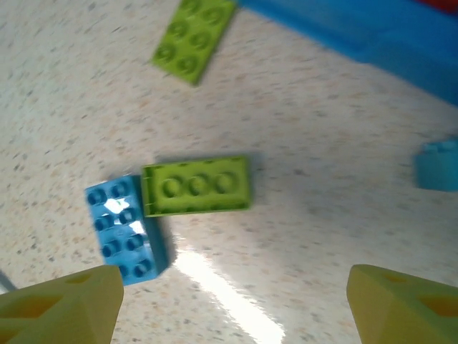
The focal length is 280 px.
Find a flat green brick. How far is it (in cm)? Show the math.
Pixel: (193, 36)
Endpoints: (171, 20), (218, 46)
Span in the image = sqrt((218 - 171)^2 + (46 - 20)^2) = 54 px
Actual span ≈ 3.2 cm
Depth = focal length * actual span / span in the image = 280 * 3.2 / 54 = 16.6 cm
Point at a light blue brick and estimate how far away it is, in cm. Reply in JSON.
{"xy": [125, 228], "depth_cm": 16.7}
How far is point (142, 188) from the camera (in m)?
0.171
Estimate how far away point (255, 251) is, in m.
0.174
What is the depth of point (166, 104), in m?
0.181
